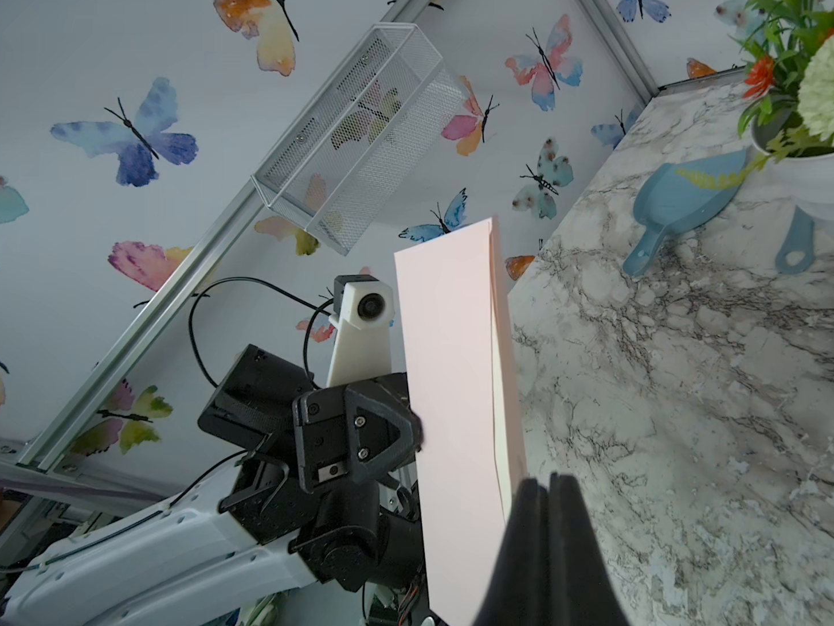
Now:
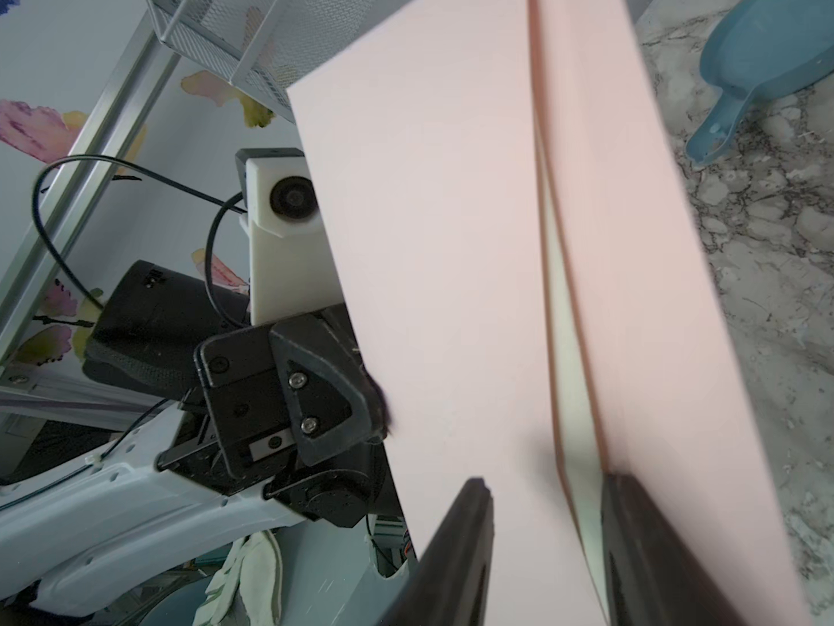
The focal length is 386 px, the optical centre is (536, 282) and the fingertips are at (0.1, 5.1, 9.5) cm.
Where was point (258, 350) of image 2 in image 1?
[336, 401]
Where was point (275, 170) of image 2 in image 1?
[364, 289]
